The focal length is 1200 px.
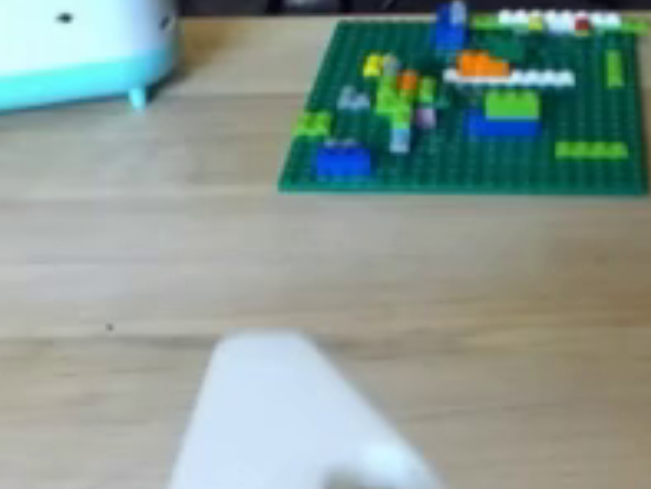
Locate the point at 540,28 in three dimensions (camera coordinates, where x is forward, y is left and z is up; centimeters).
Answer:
(64.1, -11.7, 11.8)

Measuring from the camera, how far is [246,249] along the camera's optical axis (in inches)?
20.09

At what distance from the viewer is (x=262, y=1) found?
2416mm

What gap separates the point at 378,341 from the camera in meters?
0.454

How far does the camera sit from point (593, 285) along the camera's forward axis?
0.470 metres

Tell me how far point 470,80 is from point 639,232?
148 millimetres

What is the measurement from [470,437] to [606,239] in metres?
0.128

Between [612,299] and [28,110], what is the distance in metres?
0.321

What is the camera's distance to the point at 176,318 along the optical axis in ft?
1.561

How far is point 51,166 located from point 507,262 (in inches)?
8.79

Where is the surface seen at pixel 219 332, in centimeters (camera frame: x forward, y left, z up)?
(46.5, 3.8, -3.2)

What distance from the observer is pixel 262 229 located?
1.709 ft

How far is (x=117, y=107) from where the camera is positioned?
622 mm

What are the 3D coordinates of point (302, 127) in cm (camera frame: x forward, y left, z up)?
(58.7, 1.0, 5.7)

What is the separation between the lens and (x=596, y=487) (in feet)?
1.260

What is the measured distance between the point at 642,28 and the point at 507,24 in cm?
7.5

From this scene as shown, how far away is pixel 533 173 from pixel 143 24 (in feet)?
0.687

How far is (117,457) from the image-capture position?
418mm
